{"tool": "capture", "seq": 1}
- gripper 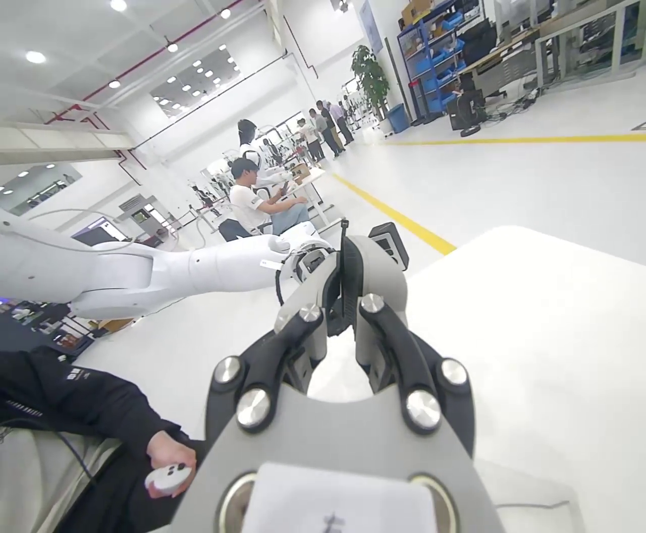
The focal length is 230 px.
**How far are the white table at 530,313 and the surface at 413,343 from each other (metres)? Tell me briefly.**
~0.44 meters

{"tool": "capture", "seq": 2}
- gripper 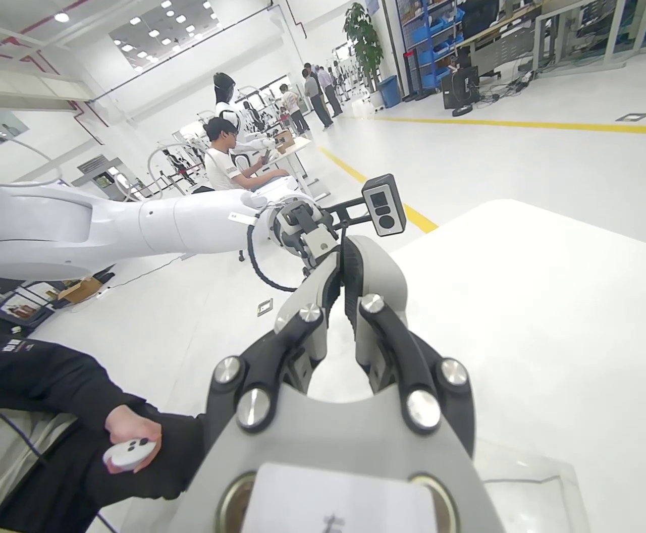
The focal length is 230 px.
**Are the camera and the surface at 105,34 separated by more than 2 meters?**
Yes

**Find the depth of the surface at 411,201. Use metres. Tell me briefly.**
Maybe 2.01 meters.

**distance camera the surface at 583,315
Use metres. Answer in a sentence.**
The camera is 0.31 meters from the surface at 583,315.

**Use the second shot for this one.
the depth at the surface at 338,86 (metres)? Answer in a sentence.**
I'd say 5.77 meters.

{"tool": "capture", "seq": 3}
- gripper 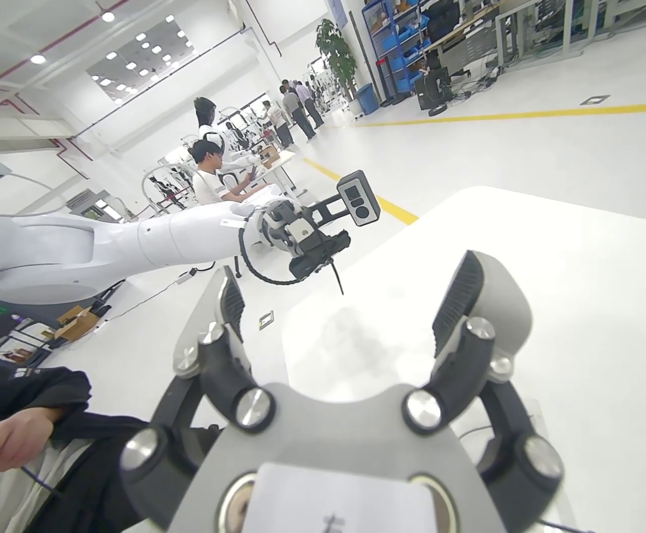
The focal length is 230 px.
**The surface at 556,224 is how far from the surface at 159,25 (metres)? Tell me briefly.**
7.71 meters

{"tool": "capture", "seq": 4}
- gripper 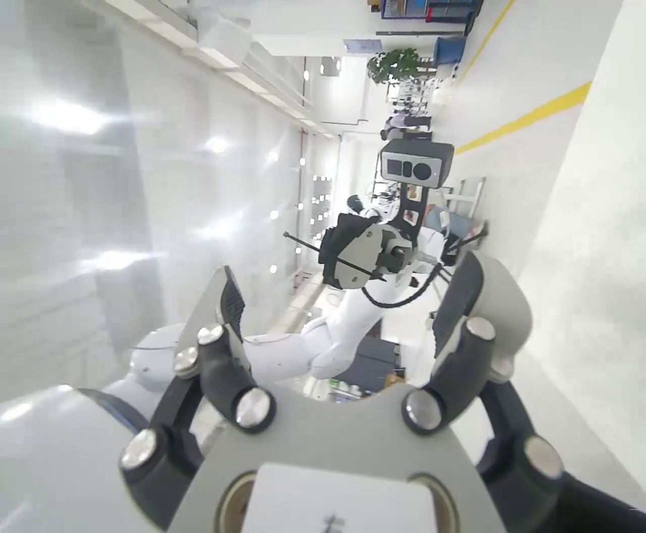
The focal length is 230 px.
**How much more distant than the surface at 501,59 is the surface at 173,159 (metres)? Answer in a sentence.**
It's 1.70 meters farther away.

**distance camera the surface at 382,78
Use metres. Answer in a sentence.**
It's 5.17 meters away.

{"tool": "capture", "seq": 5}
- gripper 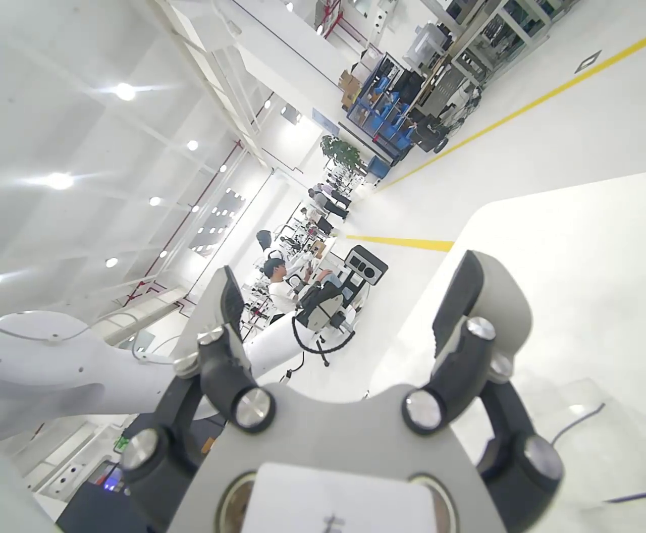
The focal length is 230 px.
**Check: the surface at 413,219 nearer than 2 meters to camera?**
No

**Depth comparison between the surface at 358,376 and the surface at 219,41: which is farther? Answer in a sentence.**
The surface at 219,41 is the more distant one.

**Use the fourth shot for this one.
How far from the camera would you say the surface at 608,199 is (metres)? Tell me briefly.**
Approximately 0.28 meters.

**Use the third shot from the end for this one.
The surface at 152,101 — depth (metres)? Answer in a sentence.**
It's about 5.11 meters away.

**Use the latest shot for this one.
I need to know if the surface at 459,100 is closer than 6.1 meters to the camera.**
Yes

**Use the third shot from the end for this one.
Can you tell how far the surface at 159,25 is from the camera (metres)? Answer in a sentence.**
The camera is 4.76 meters from the surface at 159,25.

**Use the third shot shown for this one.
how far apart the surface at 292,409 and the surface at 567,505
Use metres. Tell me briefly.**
About 0.31 meters, straight-line.

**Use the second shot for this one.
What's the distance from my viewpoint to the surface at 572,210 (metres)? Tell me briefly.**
1.28 meters, roughly.

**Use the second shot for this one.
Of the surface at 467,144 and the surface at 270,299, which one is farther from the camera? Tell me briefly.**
The surface at 467,144, by depth.

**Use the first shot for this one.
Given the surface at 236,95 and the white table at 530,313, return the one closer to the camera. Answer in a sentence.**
That's the white table at 530,313.

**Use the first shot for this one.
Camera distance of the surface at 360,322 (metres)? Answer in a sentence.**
The depth is 0.08 meters.

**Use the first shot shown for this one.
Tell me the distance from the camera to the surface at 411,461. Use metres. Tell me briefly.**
Depth: 0.05 meters.

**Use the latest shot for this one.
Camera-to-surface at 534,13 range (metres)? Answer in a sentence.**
I'd say 2.48 meters.

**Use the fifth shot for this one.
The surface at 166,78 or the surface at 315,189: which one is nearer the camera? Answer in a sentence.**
The surface at 166,78 is nearer the lens.

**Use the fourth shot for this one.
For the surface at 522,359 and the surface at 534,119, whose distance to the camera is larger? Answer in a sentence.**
The surface at 534,119 is further.

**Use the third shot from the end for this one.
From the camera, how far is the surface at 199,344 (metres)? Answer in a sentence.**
The surface at 199,344 sits about 0.08 meters away.

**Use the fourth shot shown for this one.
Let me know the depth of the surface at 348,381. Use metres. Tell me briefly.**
Approximately 4.79 meters.

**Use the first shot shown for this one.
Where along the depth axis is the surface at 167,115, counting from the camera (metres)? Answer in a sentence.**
The camera is 5.62 meters from the surface at 167,115.

